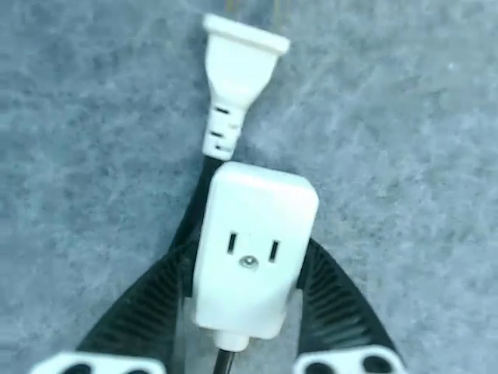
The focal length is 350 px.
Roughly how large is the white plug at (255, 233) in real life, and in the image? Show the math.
Physical size: about 5.8 cm
Edges: (232, 350), (269, 169)
Apparent size = sqrt((269 - 232)^2 + (350 - 169)^2) = 185 px
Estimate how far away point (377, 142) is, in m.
0.114
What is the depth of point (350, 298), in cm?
9.1
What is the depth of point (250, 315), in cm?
10.5
